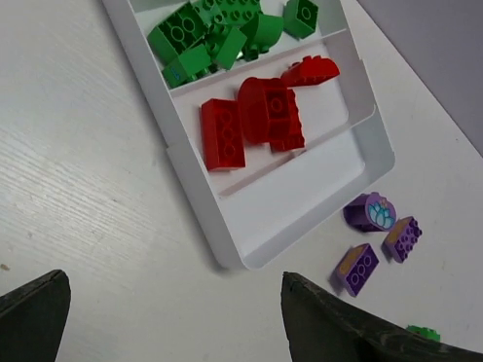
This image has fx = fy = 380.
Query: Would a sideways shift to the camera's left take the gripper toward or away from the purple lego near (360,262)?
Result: Away from.
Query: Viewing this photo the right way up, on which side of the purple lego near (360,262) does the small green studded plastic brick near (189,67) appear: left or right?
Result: Left.
